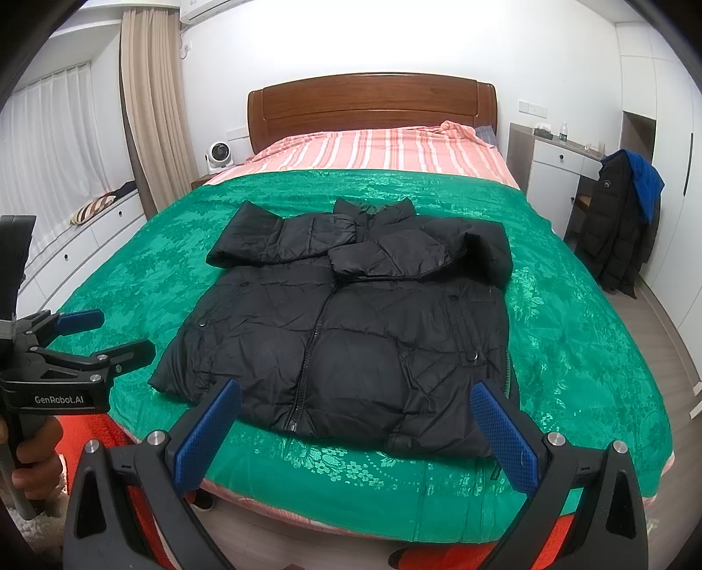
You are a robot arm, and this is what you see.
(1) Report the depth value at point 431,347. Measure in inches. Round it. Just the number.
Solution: 11
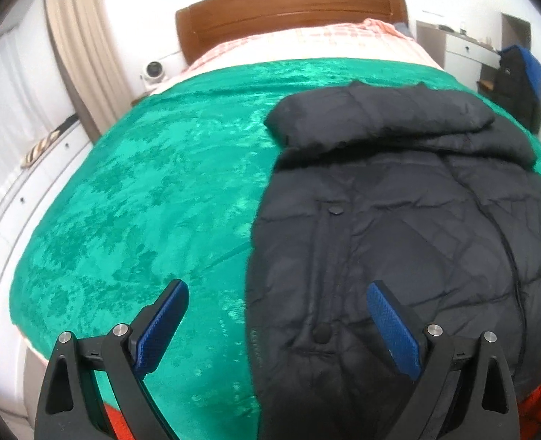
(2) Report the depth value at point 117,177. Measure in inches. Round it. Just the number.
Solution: 16
